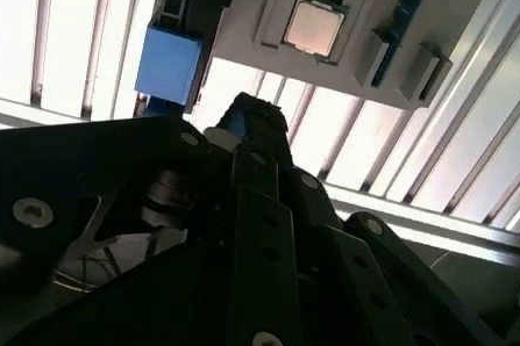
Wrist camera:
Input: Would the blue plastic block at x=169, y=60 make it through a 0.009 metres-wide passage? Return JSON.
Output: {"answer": false}
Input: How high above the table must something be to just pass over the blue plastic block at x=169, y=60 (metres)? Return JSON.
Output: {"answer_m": 0.161}
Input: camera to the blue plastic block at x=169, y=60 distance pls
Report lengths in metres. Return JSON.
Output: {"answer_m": 0.171}
